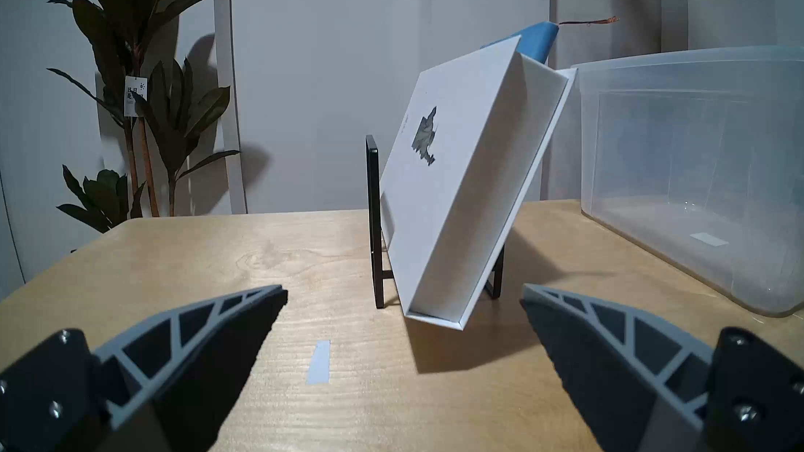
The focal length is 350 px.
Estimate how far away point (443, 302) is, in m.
0.210
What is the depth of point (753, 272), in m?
0.261
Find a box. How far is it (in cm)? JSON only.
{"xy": [482, 114], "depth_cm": 19.5}
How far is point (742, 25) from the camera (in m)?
1.544
